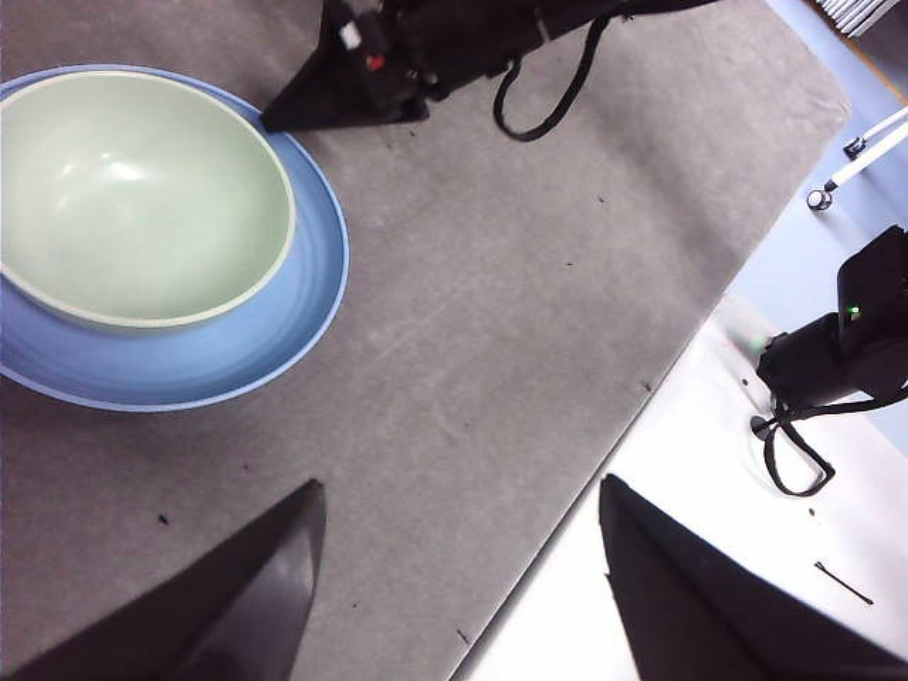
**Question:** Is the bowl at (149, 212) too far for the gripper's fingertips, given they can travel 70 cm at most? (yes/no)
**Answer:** No

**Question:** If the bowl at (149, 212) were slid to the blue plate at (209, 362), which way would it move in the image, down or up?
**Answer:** Down

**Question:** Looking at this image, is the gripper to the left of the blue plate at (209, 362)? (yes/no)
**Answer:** No

